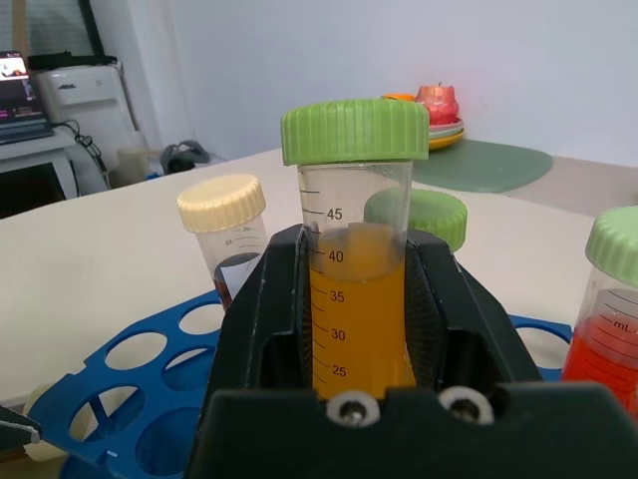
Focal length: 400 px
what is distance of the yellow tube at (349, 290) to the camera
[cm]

Approx. 8.9 centimetres

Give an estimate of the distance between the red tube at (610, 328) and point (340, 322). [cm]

Approx. 9.0 centimetres

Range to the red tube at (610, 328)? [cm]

Approx. 12.0 centimetres

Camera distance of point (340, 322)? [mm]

Approx. 93 millimetres

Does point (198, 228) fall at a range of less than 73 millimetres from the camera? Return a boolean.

False

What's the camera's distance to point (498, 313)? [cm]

Approx. 6.8 centimetres

